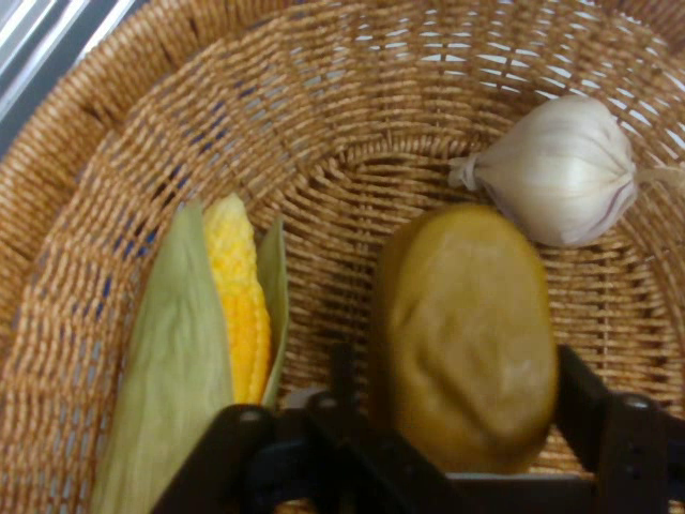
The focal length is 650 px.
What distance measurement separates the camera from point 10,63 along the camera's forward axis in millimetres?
281

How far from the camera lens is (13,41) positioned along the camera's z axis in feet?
0.919

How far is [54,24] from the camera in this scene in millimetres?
286
